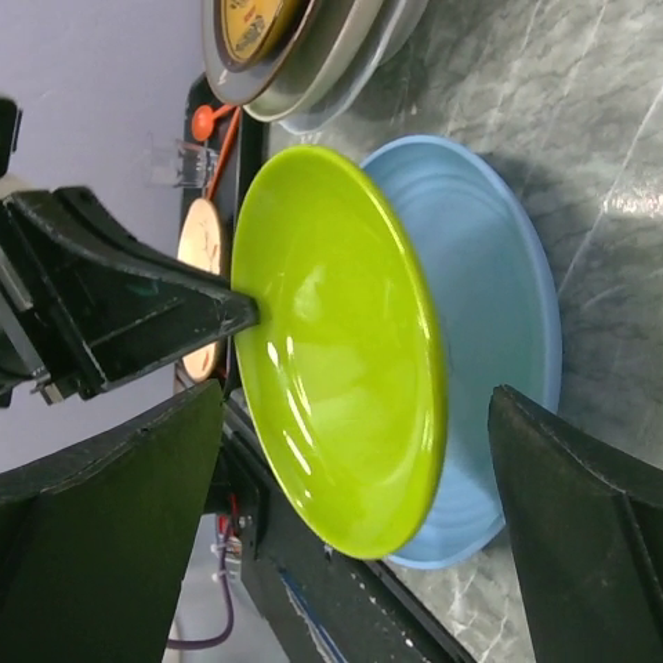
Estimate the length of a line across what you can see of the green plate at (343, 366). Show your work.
True size ≈ 13.9 cm
Edges: (298, 146), (380, 557)
Apparent size = √((380 - 298)² + (557 - 146)²) = 419 px
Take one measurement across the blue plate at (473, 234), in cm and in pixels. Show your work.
True size ≈ 15.8 cm
Edges: (453, 142), (483, 544)
Apparent size = √((483 - 453)² + (544 - 142)²) = 403 px
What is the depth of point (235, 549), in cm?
53.4
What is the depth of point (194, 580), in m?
0.605
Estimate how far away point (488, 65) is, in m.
0.244
